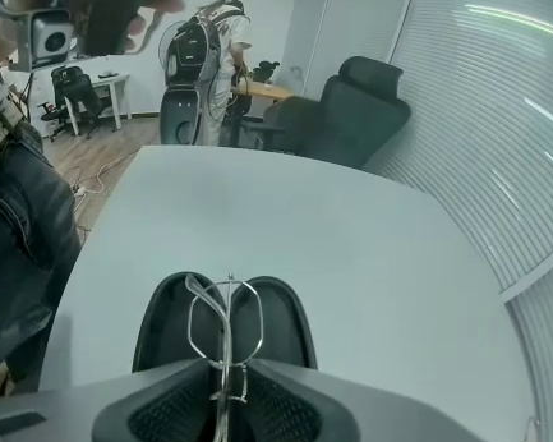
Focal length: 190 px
Farther one, the surface at (x=319, y=199) or the surface at (x=262, y=307)?
Answer:
The surface at (x=319, y=199)
Compared with the surface at (x=102, y=118), is the white table at (x=359, y=235) closer to the camera?
Answer:
Yes
Which of the surface at (x=93, y=148) and the surface at (x=120, y=303) is at the front, depth-wise?
Answer:
The surface at (x=120, y=303)
Estimate depth: the surface at (x=379, y=382).
Answer:
158 mm
